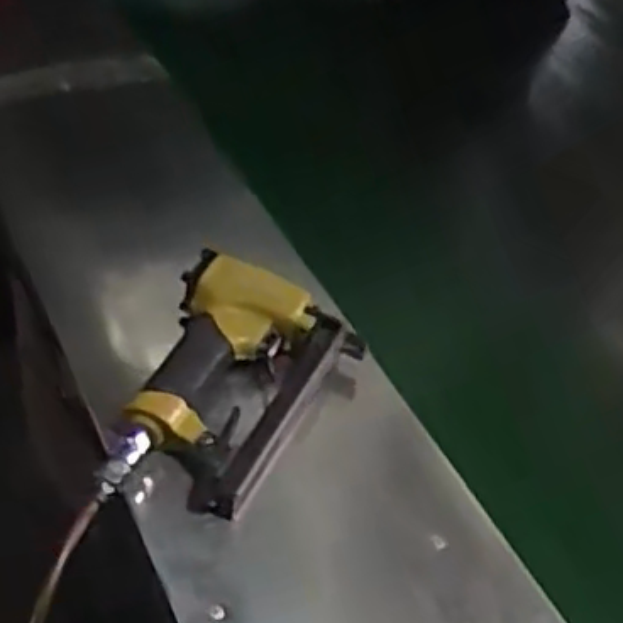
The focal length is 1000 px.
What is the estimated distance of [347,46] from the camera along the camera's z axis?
146.5cm

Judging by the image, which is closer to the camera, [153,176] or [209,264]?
[209,264]

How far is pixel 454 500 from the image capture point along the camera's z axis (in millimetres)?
661

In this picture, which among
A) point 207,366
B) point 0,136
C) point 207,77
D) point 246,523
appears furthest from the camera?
point 207,77

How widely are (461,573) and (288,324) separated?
225mm

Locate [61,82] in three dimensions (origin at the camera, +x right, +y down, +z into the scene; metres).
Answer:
(-0.256, -0.235, 1.030)

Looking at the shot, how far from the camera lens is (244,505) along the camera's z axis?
636 millimetres

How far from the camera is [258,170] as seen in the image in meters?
1.68

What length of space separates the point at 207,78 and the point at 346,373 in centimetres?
88.5

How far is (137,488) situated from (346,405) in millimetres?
174

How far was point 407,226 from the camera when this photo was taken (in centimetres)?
189.6

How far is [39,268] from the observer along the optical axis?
49.02 inches

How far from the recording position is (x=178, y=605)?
59.4 cm

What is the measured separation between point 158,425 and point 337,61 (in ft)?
3.06

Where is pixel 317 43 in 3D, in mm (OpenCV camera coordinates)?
(6, -376, 1451)

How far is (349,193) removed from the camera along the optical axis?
5.790 ft

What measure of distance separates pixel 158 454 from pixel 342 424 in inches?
5.68

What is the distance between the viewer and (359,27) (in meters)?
1.46

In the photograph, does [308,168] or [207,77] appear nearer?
[207,77]

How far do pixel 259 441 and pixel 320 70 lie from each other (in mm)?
962

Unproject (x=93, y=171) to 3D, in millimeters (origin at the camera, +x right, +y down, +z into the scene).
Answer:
(-236, -151, 1086)

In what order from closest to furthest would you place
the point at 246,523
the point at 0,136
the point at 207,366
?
the point at 246,523
the point at 207,366
the point at 0,136
